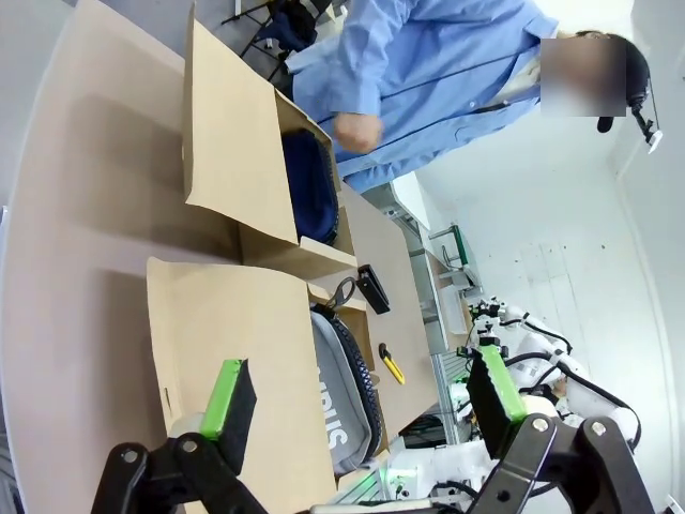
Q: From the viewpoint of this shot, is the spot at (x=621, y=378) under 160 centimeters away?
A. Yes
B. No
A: B
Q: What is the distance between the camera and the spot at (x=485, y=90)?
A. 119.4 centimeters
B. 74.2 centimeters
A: B
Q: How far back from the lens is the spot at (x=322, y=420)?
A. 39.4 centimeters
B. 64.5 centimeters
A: A
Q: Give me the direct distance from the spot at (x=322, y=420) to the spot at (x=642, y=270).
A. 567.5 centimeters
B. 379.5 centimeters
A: B
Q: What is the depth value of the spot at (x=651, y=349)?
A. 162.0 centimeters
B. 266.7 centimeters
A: B
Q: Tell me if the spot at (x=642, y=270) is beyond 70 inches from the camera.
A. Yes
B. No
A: A
